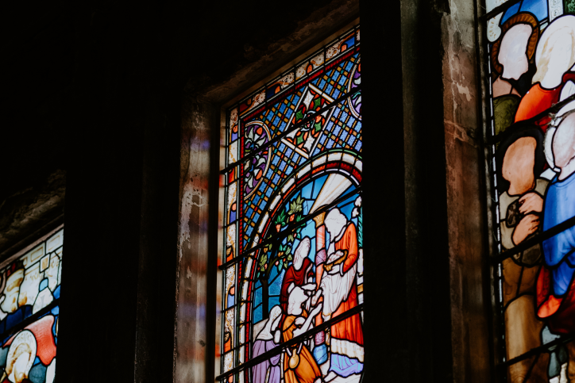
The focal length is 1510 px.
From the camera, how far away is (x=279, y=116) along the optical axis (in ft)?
31.1

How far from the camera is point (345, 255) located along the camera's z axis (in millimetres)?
8144

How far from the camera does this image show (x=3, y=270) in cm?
1236

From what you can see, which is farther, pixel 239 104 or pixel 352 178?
pixel 239 104

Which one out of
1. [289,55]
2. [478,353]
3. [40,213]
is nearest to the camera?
[478,353]

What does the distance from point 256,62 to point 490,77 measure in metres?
2.37

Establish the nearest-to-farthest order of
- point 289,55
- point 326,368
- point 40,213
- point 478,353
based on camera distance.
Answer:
point 478,353, point 326,368, point 289,55, point 40,213

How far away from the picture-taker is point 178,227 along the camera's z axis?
9.30m

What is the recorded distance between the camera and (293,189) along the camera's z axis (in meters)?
8.96

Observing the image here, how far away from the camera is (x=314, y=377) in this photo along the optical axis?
794 cm

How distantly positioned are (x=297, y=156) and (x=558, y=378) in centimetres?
318

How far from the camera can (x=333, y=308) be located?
8.05 metres

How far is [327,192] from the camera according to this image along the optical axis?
8589mm

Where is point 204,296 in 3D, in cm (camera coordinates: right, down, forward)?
(-50, 64, 917)

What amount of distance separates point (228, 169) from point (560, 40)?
124 inches

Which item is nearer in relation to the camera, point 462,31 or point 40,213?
point 462,31

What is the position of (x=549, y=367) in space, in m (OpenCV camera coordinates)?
(1.09, 0.74, 6.31)

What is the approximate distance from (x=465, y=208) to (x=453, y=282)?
50 centimetres

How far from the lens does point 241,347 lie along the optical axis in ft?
28.6

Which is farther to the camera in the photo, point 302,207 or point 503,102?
point 302,207

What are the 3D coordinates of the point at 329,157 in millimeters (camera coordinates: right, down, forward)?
(245, -197, 8705)

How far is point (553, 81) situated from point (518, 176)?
48 cm

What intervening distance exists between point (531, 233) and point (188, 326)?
2.80 meters
